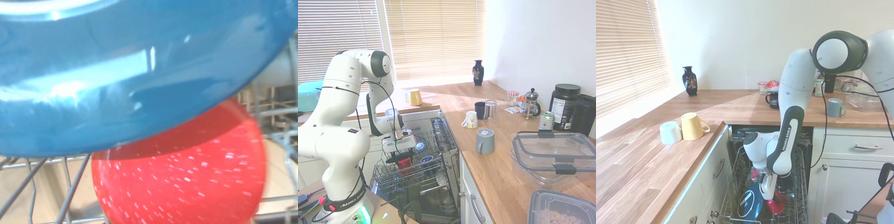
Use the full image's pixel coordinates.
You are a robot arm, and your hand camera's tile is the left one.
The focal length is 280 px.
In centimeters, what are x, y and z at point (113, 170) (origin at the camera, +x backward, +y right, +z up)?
(-13.0, -1.8, -2.6)

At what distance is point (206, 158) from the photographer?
0.421 feet

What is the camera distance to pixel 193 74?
0.094 m

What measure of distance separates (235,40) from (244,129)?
1.90 inches

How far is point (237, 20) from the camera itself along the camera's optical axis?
3.93 inches

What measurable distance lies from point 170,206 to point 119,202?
0.023 metres

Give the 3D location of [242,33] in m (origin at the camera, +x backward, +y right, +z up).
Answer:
(-0.099, 0.032, 0.028)

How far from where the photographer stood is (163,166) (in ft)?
0.421

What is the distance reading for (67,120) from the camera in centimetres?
9.0

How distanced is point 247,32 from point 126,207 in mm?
88

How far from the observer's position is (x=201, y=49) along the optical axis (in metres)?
0.097

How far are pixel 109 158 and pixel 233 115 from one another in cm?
6.2

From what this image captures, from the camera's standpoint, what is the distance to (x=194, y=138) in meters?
0.130

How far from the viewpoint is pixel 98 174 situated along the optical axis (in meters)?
0.132
